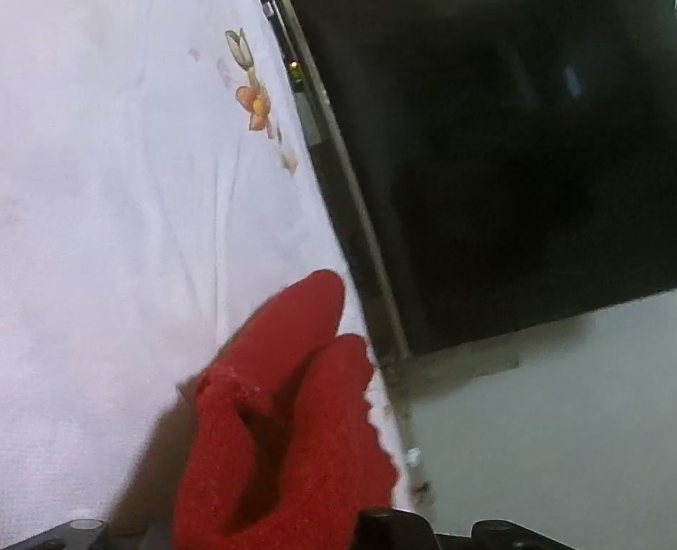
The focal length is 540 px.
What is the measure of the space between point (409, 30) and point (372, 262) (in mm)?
393

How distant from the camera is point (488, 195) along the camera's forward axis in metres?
0.85

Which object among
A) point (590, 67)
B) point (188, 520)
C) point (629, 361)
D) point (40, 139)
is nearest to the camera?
point (188, 520)

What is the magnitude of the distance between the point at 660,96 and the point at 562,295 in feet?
1.30

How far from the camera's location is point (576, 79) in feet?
2.56

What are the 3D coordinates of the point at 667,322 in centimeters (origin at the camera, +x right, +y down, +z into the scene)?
(77.5, 8.1, 109.5)

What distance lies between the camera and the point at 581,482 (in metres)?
1.19

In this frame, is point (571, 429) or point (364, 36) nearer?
point (364, 36)

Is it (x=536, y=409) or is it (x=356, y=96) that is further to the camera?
(x=536, y=409)

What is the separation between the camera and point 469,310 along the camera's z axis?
892 mm

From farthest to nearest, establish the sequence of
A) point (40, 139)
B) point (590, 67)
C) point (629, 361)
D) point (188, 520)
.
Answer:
point (629, 361)
point (590, 67)
point (40, 139)
point (188, 520)

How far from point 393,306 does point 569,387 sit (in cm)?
54.0

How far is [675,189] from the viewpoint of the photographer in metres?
0.79

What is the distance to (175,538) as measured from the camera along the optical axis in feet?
0.26

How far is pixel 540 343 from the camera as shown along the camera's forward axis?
114.1 cm

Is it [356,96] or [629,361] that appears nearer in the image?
[356,96]

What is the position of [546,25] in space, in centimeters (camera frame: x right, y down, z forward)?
(34.4, -41.6, 76.9)

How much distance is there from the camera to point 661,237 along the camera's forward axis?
32.11 inches

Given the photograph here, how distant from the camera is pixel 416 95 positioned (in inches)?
32.56

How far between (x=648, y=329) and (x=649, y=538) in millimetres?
609

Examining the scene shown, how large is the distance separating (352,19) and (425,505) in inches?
38.41

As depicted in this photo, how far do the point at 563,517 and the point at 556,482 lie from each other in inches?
4.53

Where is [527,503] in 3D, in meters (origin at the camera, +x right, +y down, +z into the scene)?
(0.487, 0.553, 1.210)
